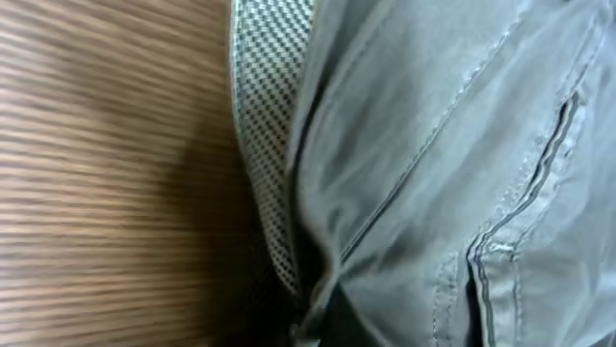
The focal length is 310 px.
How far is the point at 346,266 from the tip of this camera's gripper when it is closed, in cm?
1.6

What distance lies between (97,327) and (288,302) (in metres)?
0.04

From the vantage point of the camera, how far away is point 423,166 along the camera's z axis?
11.3 centimetres

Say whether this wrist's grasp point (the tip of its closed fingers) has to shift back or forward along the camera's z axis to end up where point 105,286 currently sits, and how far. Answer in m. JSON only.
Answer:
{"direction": "back", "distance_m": 0.024}

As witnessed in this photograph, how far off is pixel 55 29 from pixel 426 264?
5.15 inches

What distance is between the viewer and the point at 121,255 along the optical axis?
71 mm

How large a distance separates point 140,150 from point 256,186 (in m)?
0.03

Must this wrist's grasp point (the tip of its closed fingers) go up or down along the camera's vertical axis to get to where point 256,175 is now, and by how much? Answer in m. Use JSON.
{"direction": "up", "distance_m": 0.033}

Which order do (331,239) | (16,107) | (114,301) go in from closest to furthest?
(16,107), (114,301), (331,239)

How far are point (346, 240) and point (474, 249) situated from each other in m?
0.08

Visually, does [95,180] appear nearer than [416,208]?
Yes

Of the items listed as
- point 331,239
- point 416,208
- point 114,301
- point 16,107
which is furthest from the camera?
point 416,208

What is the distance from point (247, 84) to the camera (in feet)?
0.25

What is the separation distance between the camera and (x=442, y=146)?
117 mm

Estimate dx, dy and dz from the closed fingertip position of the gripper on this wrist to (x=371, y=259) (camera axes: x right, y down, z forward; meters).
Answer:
(0.023, -0.004, 0.015)

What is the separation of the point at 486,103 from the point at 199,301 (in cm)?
12.8

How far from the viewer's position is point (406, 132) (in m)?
0.10

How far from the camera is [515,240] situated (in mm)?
162

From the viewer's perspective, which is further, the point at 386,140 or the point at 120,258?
the point at 386,140

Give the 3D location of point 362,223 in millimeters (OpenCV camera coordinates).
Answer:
(18, 16, 103)

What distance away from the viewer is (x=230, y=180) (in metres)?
0.08

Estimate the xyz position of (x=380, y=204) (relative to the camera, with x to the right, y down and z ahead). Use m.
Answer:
(0.024, 0.010, 0.106)

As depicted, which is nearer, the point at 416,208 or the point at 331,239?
the point at 331,239

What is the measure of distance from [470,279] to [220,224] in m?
0.12

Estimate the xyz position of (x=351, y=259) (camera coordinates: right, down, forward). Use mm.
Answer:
(14, 28, 104)

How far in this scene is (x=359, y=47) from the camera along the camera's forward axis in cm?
8.7

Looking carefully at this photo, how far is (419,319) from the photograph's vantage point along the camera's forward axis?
12.8 centimetres
